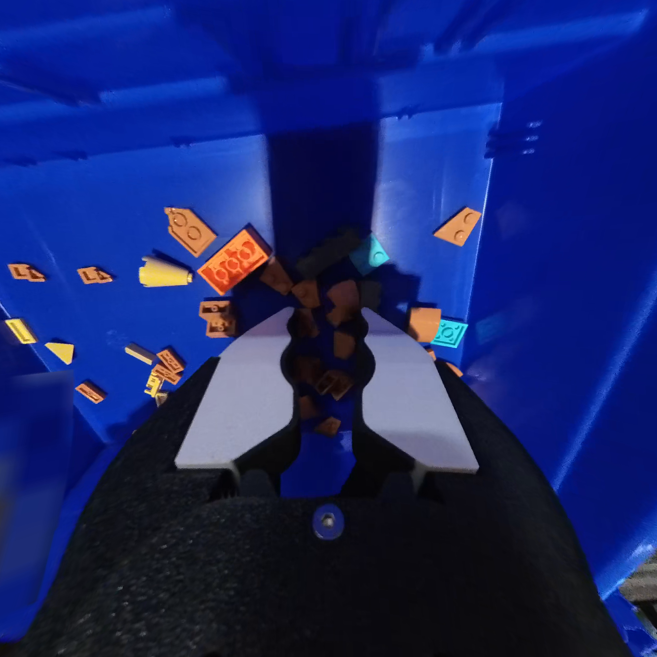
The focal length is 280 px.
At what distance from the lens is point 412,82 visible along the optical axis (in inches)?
3.20

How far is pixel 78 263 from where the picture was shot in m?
0.143

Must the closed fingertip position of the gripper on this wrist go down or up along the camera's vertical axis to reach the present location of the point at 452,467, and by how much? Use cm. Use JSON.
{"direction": "down", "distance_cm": 4.0}

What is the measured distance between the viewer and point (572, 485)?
0.323ft

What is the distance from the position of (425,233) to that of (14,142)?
0.159 meters

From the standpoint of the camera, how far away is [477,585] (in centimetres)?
4.3

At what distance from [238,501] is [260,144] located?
128 millimetres

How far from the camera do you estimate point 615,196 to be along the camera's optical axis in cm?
7.2

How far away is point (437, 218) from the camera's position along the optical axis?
0.129 m

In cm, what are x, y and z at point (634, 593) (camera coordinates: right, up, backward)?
(252.5, -218.7, -227.1)

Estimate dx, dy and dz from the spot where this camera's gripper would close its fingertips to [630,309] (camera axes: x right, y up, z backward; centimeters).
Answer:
(8.0, -0.3, 7.2)

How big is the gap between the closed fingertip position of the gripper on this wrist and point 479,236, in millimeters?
83

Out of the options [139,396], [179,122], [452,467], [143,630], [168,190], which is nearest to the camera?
[143,630]

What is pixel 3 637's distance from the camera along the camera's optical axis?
13.2 cm

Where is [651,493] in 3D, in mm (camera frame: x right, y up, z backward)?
(86, -44, -73)

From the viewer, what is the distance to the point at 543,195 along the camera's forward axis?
0.095 m

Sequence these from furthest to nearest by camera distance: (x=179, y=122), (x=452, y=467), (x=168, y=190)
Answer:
(x=168, y=190), (x=179, y=122), (x=452, y=467)

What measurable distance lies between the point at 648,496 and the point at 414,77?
131 millimetres

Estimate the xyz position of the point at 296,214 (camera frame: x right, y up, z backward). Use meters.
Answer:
(-0.015, 0.054, -0.129)

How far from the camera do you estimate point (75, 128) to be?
0.285ft

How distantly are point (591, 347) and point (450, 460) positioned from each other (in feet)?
0.200

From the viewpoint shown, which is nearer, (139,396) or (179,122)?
(179,122)

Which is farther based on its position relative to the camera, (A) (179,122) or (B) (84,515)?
(A) (179,122)

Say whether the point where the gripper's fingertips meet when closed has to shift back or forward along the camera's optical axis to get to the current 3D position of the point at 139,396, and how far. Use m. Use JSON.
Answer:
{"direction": "forward", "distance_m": 0.044}

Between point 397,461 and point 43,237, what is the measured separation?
189 millimetres

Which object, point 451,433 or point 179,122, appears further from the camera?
point 179,122

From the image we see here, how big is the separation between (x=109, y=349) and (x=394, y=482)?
186 millimetres
